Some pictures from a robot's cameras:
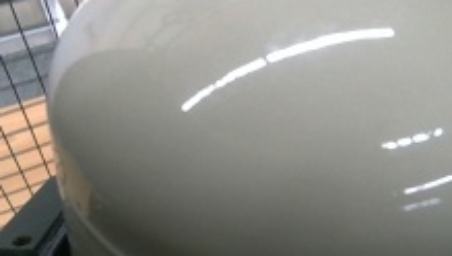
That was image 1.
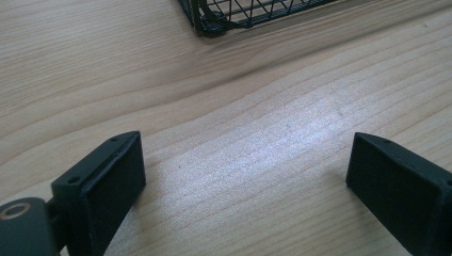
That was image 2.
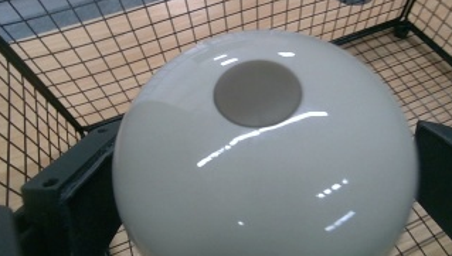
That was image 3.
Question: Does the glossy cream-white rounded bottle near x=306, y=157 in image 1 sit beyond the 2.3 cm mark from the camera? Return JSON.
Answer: {"result": true}

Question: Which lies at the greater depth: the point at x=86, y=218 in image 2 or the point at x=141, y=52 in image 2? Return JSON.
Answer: {"result": "point at x=141, y=52 in image 2"}

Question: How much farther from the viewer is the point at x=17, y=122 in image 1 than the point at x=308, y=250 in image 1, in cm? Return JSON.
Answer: {"result_cm": 31.3}

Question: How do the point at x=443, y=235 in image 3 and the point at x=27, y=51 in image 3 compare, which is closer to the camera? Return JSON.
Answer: {"result": "point at x=443, y=235 in image 3"}

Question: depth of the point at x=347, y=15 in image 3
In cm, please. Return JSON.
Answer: {"result_cm": 31.7}

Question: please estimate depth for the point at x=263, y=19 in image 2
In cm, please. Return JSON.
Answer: {"result_cm": 14.1}

